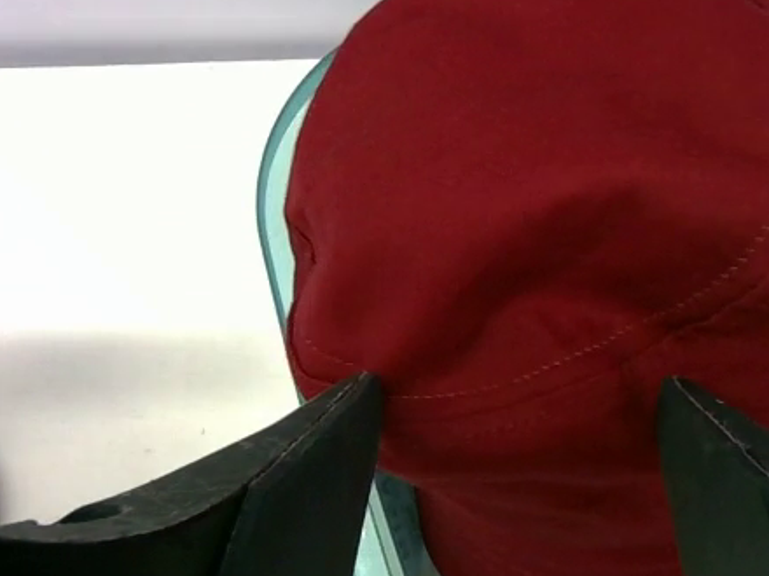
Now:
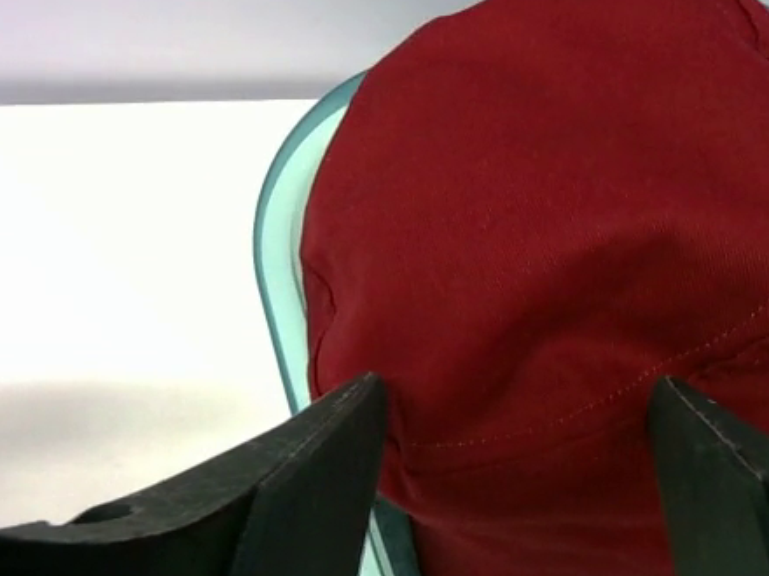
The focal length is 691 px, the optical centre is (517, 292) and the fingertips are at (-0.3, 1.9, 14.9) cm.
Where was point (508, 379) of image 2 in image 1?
[472, 333]
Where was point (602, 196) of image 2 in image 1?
[568, 151]
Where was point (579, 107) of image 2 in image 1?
[552, 55]
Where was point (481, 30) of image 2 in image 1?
out of view
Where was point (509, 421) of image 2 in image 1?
[473, 376]
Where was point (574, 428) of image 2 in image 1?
[541, 384]
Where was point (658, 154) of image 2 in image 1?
[632, 104]
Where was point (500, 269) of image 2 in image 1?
[465, 226]
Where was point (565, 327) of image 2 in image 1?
[531, 282]
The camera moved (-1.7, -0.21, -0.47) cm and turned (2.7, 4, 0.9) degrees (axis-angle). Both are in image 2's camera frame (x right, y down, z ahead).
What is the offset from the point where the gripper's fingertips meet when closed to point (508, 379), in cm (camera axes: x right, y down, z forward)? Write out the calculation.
In image 1: (472, 333)
Lens distortion: small
With the camera's turn undone = (472, 333) rotated by (-2.7, -4, -0.9) degrees = (424, 367)
Shift in x = 424 - 508 = -84 px
Pixels from centre = 424 - 517 = -93 px
Depth = (focal length * move right - pixels from centre * move ahead) / shift = (691 * (-1.7) - (-93) * (-0.47)) / (-84) = (-1174.7 - 43.71) / (-84) = -1218.41 / (-84) = 14.5 cm
Right of the camera = (x - centre x) * depth / focal length = (508 - 517) * 14.5 / 691 = -0.2 cm
Down from the camera = (y - centre y) * depth / focal length = (379 - 292) * 14.5 / 691 = 1.8 cm
From the fingertips = (right, down, depth) - fingertips = (-0.2, 1.8, 14.5) - (-0.3, 1.9, 14.9) = (0.1, -0.1, -0.4) cm
Between the fingers? yes
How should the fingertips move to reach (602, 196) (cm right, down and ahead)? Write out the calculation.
In image 1: (568, 151)
Lens distortion: small
With the camera's turn undone = (568, 151) rotated by (-2.7, -4, -0.9) degrees = (517, 185)
Shift in x = 517 - 602 = -85 px
Pixels from centre = 517 - 517 = 0 px
Depth = (focal length * move right - pixels from centre * move ahead) / shift = (691 * (-1.7) - 0 * (-0.47)) / (-85) = (-1174.7 - 0) / (-85) = -1174.7 / (-85) = 13.8 cm
Right of the camera = (x - centre x) * depth / focal length = (602 - 517) * 13.8 / 691 = 1.7 cm
Down from the camera = (y - centre y) * depth / focal length = (196 - 292) * 13.8 / 691 = -1.9 cm
From the fingertips = (right, down, depth) - fingertips = (1.7, -1.9, 13.8) - (-0.3, 1.9, 14.9) = (2.0, -3.8, -1.1) cm
Between the fingers? no
